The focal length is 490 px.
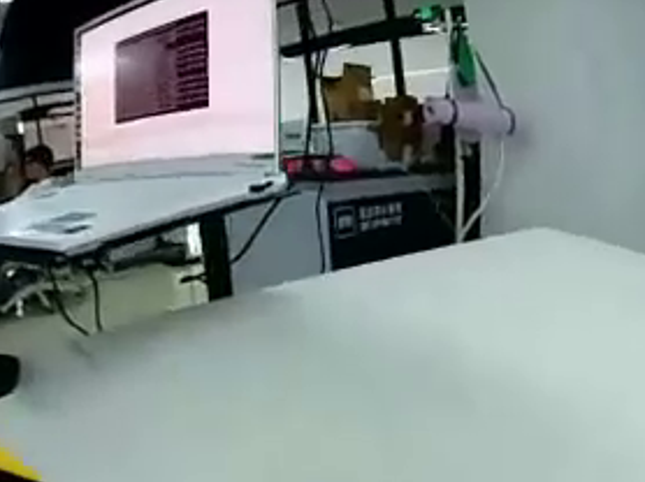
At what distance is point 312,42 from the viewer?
4317 millimetres

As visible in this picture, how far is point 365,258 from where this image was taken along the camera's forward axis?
236.6 centimetres

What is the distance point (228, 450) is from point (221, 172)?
11.93 inches

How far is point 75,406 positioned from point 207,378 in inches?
4.03

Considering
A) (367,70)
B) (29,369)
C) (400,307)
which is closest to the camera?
(29,369)

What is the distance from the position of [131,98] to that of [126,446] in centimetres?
44.2

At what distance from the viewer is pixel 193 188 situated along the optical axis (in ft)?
1.457

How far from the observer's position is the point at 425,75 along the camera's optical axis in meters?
3.556

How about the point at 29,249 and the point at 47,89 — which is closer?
the point at 29,249

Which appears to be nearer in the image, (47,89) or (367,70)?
(367,70)

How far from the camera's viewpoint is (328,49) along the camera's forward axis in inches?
165.58

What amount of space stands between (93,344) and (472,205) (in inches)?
98.95

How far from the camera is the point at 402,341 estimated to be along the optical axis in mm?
422

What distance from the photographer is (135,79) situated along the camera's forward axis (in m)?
0.551

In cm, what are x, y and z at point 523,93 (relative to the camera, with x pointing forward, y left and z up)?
(243.8, -112.6, 83.5)

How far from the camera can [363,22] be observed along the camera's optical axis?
3852mm

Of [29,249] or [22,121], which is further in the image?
[22,121]

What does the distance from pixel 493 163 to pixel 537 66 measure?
24.52 inches

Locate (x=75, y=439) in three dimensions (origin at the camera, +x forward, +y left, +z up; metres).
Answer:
(0.261, 0.154, -0.124)

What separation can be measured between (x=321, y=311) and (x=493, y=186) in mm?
2390

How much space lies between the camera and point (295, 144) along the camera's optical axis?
9.287 feet

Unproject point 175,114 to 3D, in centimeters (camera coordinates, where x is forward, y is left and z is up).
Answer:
(52.5, 15.6, 14.8)

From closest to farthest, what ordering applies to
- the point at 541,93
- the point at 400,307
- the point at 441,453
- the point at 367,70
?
the point at 441,453 → the point at 400,307 → the point at 541,93 → the point at 367,70
